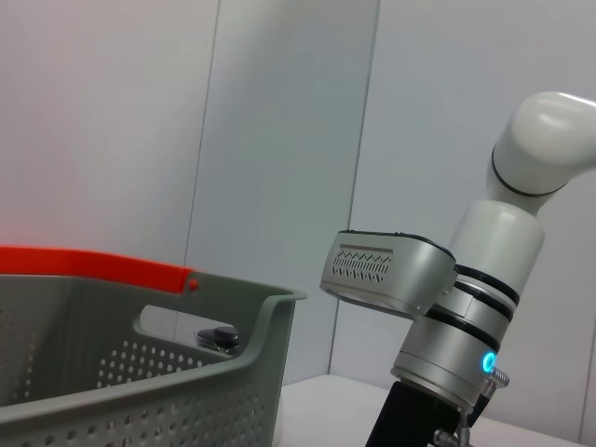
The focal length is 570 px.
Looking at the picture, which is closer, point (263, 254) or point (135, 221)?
point (135, 221)

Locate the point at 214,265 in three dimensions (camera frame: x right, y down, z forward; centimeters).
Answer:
(-9.5, 4.7, 69.4)

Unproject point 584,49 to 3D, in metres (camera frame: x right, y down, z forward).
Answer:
(0.428, -0.261, 0.837)

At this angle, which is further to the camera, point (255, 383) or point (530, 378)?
point (530, 378)

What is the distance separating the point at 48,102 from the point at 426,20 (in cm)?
66.8

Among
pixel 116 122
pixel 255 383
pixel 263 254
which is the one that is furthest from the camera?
pixel 263 254

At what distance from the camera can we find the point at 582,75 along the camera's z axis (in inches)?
32.92

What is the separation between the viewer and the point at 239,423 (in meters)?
0.345

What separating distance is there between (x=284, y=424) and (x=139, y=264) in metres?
0.319

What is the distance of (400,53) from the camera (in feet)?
3.149

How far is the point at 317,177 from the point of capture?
875 mm

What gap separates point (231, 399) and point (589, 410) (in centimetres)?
67.1

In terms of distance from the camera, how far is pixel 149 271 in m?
0.489

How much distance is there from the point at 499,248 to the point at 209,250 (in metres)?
0.369

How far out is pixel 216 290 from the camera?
0.458m

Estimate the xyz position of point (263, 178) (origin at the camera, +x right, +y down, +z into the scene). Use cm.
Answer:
(-3.9, -6.6, 75.8)

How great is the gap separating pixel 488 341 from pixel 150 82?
16.08 inches

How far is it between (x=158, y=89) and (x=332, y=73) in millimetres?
364

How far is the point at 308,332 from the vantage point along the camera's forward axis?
2.962 feet

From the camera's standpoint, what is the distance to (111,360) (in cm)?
49.8

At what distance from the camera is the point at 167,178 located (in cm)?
61.5

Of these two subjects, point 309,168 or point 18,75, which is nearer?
point 18,75

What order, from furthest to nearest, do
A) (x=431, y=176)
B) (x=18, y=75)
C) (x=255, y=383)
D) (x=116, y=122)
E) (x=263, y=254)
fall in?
(x=431, y=176), (x=263, y=254), (x=116, y=122), (x=18, y=75), (x=255, y=383)
